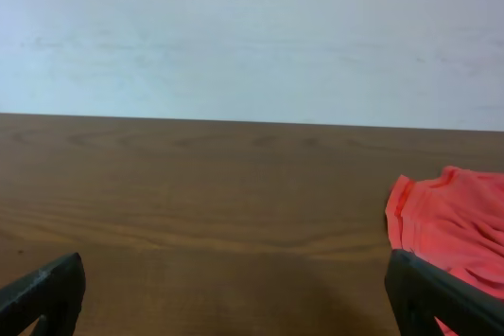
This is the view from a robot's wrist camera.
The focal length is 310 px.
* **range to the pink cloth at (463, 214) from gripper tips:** 37.3 cm.
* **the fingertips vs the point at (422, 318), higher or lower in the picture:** Higher.
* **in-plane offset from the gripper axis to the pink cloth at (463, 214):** 26.7 cm right; 12.8 cm down.
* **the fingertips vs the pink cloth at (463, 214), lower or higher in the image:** Lower.
